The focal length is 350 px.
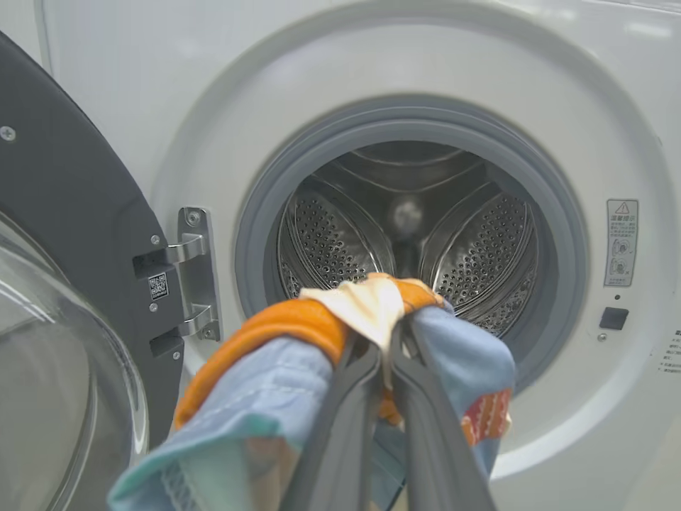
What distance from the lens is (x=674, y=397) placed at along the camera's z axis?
28.7cm

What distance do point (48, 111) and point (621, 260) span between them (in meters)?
0.424

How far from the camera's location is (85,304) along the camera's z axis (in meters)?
0.179

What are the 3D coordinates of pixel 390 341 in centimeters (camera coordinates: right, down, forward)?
(1.3, 2.2, 8.7)

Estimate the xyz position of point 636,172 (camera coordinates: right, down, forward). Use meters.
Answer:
(0.233, -0.067, 0.251)

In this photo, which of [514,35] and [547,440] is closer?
[514,35]

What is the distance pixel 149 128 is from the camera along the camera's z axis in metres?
0.296

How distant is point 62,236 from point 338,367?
0.223 metres

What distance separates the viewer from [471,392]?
0.099 meters

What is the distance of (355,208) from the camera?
0.628 meters

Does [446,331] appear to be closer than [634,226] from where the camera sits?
Yes

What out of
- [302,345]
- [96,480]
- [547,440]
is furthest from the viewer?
[547,440]

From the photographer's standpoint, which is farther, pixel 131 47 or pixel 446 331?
pixel 131 47

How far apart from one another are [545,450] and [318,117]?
15.38 inches

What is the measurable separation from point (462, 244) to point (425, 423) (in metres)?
0.586

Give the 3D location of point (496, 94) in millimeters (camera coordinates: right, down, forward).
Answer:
(116, -120, 254)

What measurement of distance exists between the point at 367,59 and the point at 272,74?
0.073 meters

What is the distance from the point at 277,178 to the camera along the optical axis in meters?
0.300

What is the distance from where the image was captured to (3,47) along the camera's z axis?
0.633 feet

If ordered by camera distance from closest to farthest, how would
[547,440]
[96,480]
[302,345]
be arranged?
[302,345], [96,480], [547,440]

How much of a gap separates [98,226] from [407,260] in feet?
1.607

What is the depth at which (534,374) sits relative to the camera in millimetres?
320

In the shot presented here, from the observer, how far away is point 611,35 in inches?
8.67
